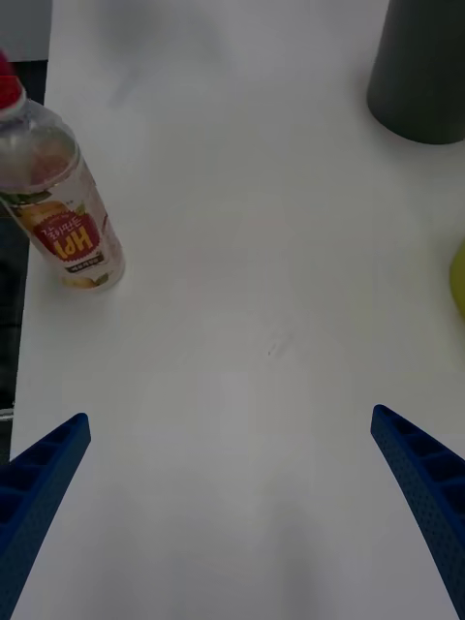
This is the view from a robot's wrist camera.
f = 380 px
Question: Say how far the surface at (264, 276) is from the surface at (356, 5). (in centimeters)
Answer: About 54.6cm, straight-line.

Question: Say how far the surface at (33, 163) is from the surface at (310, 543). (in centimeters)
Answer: About 33.1cm, straight-line.

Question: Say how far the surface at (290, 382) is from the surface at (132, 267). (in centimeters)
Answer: About 19.0cm, straight-line.

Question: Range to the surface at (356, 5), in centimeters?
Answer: 61.5cm from the camera.

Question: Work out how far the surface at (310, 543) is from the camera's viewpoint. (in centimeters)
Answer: I'd estimate 28.7cm.

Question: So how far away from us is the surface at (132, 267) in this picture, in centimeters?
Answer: Estimated at 38.3cm.

